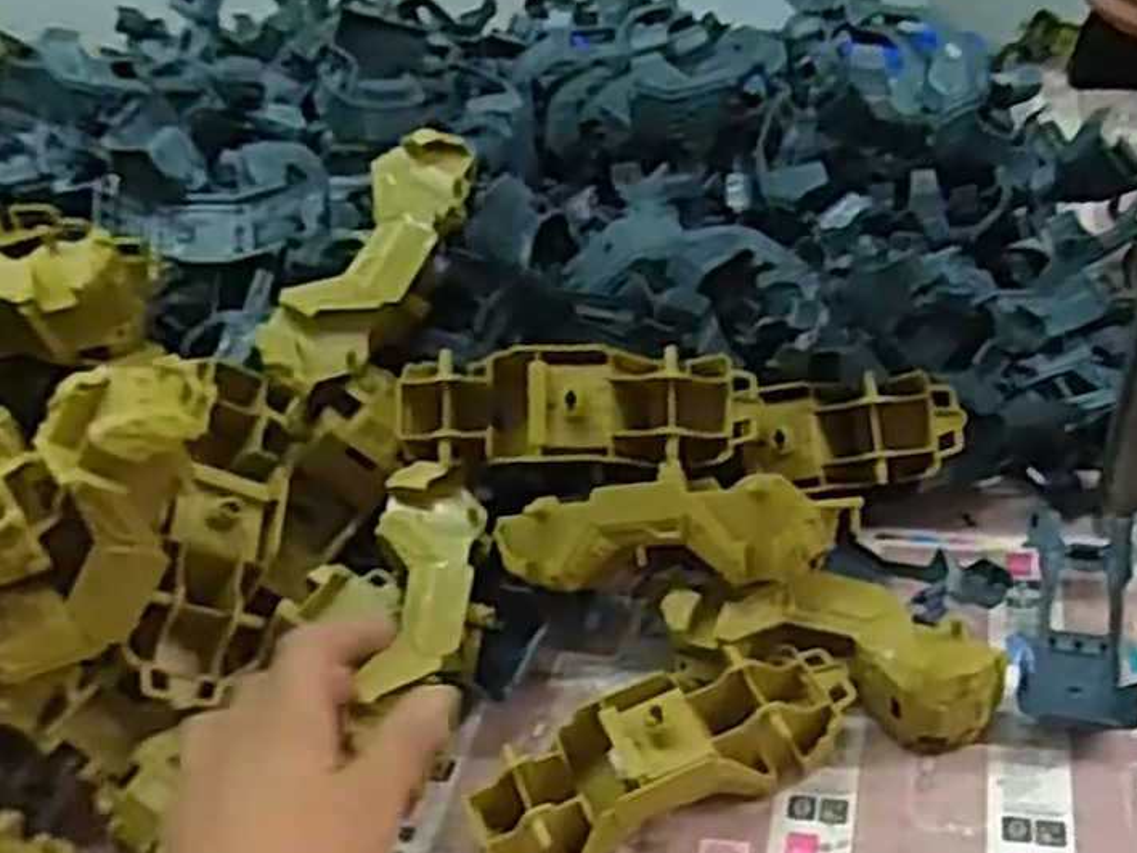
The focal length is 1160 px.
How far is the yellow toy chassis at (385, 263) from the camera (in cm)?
60.3
